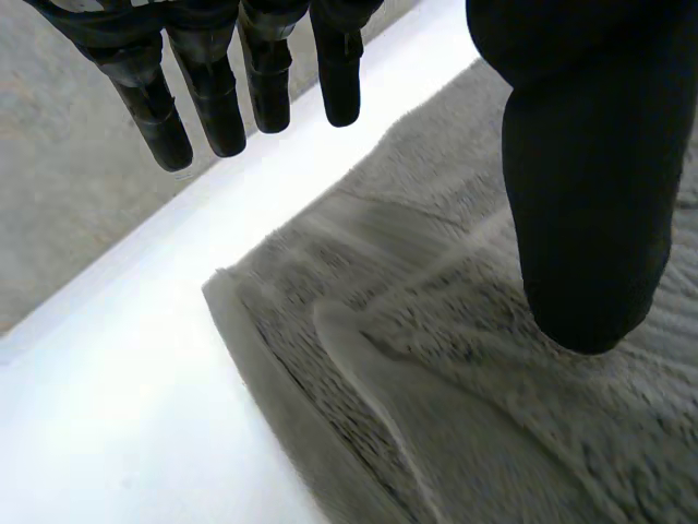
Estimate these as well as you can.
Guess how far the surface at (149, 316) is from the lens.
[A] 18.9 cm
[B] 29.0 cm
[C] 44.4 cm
B
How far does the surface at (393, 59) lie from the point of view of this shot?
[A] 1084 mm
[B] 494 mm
B
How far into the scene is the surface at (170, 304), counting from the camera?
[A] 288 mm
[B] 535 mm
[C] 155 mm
A
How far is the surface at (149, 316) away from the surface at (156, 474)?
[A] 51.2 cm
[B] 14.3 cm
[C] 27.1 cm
B
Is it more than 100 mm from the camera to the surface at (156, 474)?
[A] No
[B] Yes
B
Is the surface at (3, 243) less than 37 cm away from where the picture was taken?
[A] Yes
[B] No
B
